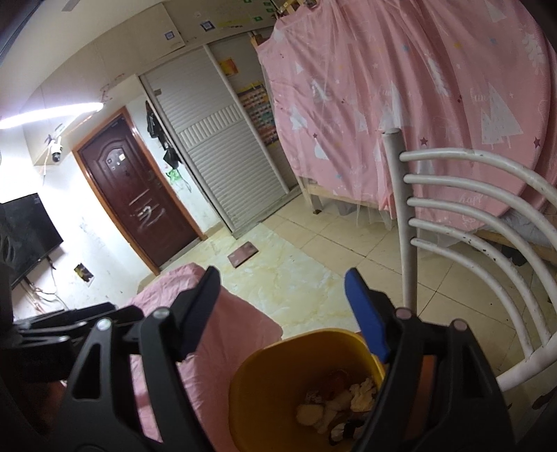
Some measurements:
depth reading for pixel (x=163, y=225):
2.5 meters
pixel (x=111, y=127) distance from lens:
1.9 meters
3D distance between pixel (x=189, y=248) and pixel (x=240, y=214):
1.0 meters
pixel (x=163, y=225) distance from pixel (x=438, y=224):
2.8 meters
range to pixel (x=240, y=214):
2.2 meters
camera range to pixel (x=457, y=173):
0.7 meters
pixel (x=457, y=173) to pixel (x=111, y=127) dist:
3.3 meters
